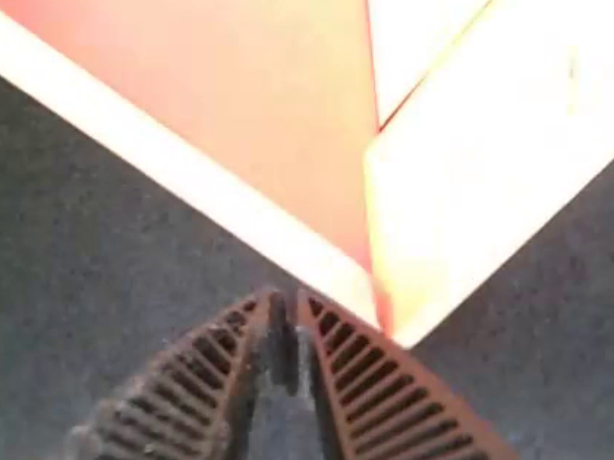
Operator: Depth ordering question: the spot at [122, 407] in front of the spot at [120, 169] relative to the camera?
Robot: Yes.
Operator: what depth is the red triangle at [216, 44] at
(Unit: millimeters)
Robot: 116 millimetres.
Operator: For this image, determine the depth of the wooden tray at [113, 125]. (Unit: millimeters)
Robot: 125 millimetres.
Operator: depth of the spot at [537, 317]
(Unit: millimeters)
Robot: 147 millimetres.
Operator: The spot at [182, 258] is how far from the camera (millimeters)?
Robot: 143 millimetres.
Operator: In this picture, how far from the camera is the spot at [435, 183] (millimeters)?
Robot: 125 millimetres.
Operator: What distance separates the spot at [342, 224] from the camera (millimeters)?
Robot: 130 millimetres.
Operator: how far apart the wooden tray at [113, 125] and the red triangle at [216, 44]
(Unit: millimeters)
Robot: 25 millimetres.
